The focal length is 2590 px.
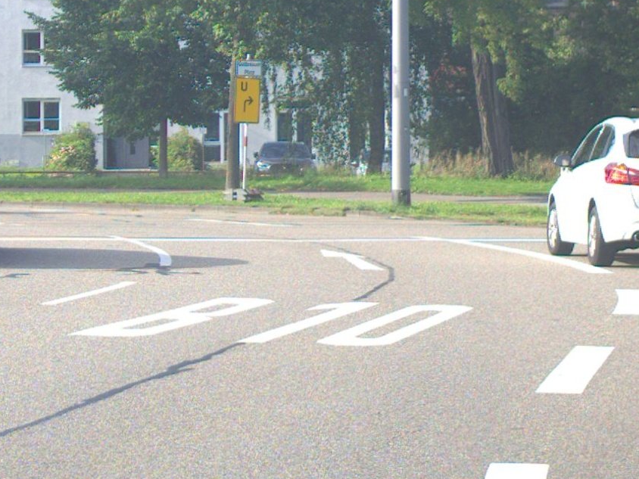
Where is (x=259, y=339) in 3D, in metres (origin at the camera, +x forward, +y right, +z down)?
(17.49, -0.40, 0.67)

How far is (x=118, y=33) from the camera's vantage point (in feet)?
220

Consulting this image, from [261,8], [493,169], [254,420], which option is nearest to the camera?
[254,420]

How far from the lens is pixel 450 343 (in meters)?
17.5

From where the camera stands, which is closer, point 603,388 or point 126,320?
point 603,388

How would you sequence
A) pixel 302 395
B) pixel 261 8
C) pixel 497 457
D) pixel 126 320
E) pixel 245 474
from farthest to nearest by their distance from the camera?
pixel 261 8, pixel 126 320, pixel 302 395, pixel 497 457, pixel 245 474

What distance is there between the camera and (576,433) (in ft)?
41.6

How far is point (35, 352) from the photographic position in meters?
16.3

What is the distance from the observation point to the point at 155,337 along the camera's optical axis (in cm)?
1736

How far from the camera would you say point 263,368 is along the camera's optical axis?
50.9 ft

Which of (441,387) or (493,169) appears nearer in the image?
(441,387)

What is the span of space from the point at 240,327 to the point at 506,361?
2974 mm

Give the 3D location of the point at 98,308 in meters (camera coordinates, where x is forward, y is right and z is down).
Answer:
(19.94, -1.70, 0.53)

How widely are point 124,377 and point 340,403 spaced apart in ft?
5.59

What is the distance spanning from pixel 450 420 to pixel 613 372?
9.19ft

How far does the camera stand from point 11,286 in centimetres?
2257

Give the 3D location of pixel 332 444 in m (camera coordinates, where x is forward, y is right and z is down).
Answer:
(11.82, 0.06, 0.92)

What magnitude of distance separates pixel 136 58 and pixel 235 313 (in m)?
47.0

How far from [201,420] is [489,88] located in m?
59.6

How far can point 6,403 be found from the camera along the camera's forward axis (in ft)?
44.3

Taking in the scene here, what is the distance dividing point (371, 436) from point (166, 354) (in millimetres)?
4159

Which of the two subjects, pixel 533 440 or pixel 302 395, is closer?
pixel 533 440

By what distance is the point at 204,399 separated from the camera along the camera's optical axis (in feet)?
45.6
